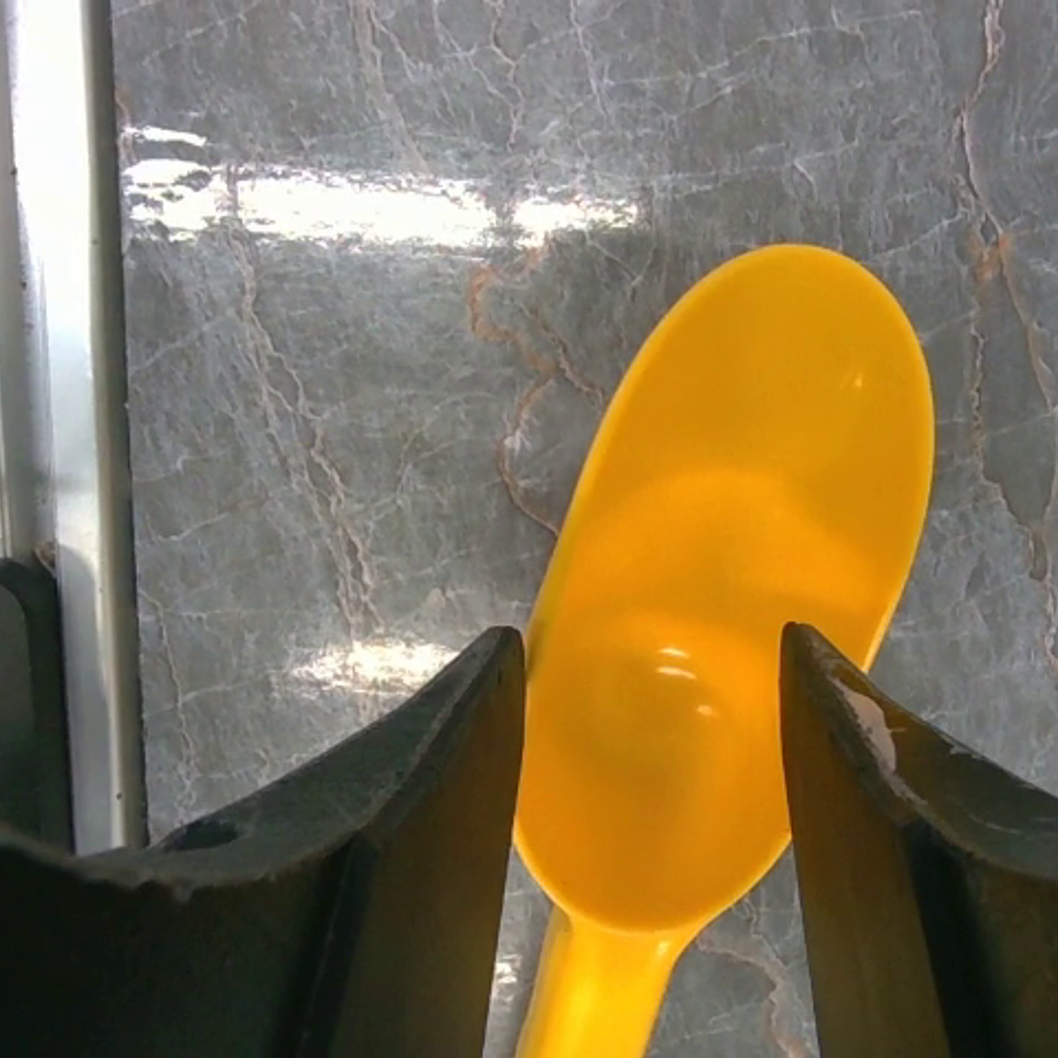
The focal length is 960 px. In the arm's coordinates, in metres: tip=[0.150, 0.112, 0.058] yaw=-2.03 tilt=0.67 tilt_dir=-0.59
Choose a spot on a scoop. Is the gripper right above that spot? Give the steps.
Scoop: at (746, 512)
Going straight down, the gripper lands at: (637, 611)
Offset right in the picture: about 0.019 m
Offset up in the picture: about 0.017 m
Picture right, in the arm's axes = (cos(yaw), sin(yaw)) = (cos(-2.03), sin(-2.03)) = (-0.443, -0.896)
Picture up, in the arm's axes = (-sin(yaw), cos(yaw)) = (0.896, -0.443)
Move = offset right * picture right + offset up * picture up = 0.019 * (-0.443, -0.896) + 0.017 * (0.896, -0.443) = (0.007, -0.025) m
Goal = tip + move = (0.150, 0.112) + (0.007, -0.025) = (0.157, 0.087) m
Distance to move = sqrt(0.007^2 + (-0.025)^2) = 0.026 m
Lined up (within 0.02 m)? 0.026 >= 0.02, so no
